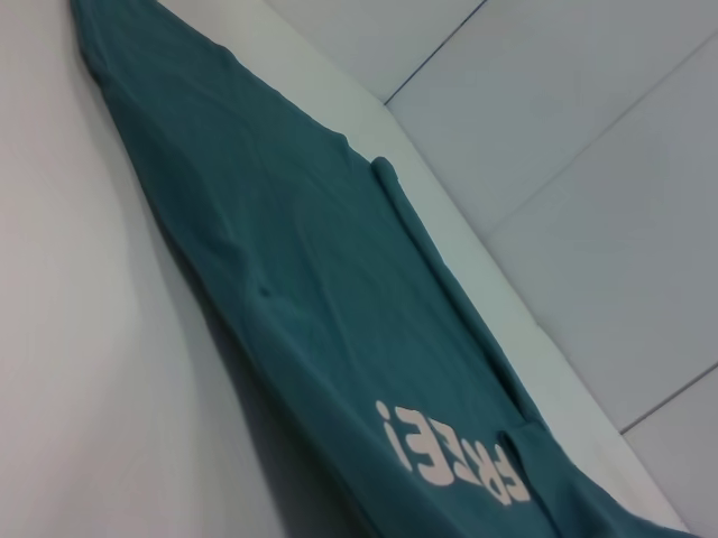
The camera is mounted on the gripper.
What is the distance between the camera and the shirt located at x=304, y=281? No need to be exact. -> Approximately 0.47 m.
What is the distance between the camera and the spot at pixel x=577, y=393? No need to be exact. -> Approximately 0.90 m.
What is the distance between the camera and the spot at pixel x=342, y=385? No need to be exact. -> Approximately 0.40 m.
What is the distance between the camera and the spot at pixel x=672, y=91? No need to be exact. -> Approximately 1.04 m.
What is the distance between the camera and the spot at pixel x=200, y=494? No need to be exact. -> Approximately 0.26 m.
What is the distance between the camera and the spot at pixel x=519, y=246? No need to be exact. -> Approximately 1.12 m.
